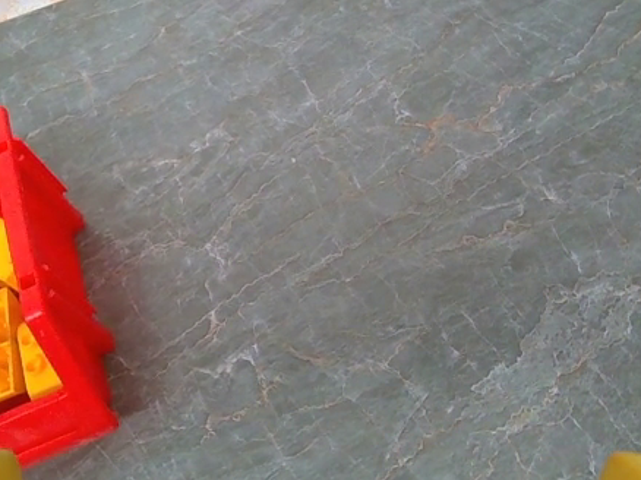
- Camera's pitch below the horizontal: 57°
